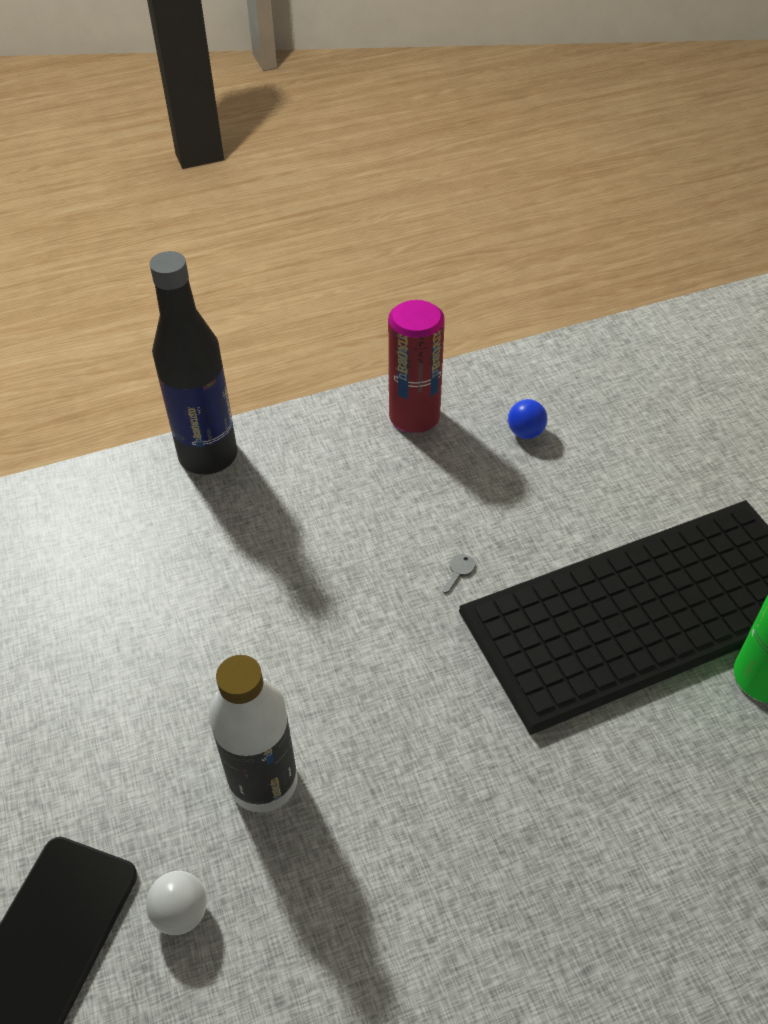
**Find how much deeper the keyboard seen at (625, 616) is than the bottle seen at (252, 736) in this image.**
7.1 inches

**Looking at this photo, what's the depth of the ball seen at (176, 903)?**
27.1 inches

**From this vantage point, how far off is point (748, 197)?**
115.2 inches

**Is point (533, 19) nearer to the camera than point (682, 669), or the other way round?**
point (682, 669)

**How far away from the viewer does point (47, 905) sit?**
28.3 inches

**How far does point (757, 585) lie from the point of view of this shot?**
34.7 inches

